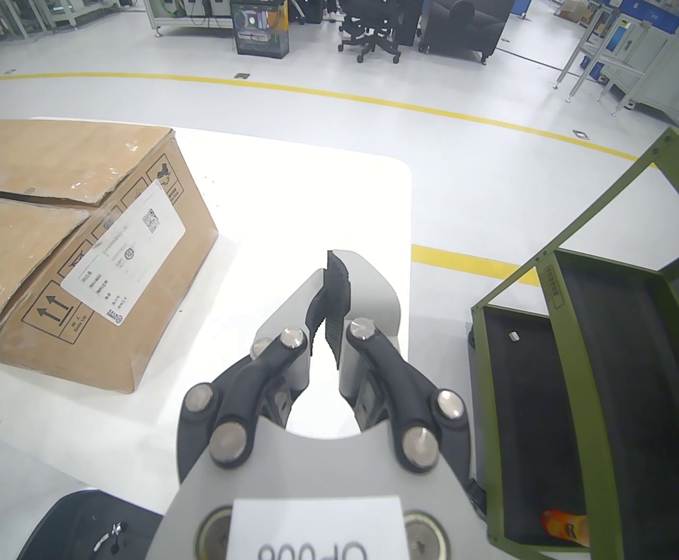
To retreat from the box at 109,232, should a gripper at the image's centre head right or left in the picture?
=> right
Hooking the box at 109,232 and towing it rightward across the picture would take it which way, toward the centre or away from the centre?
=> toward the centre
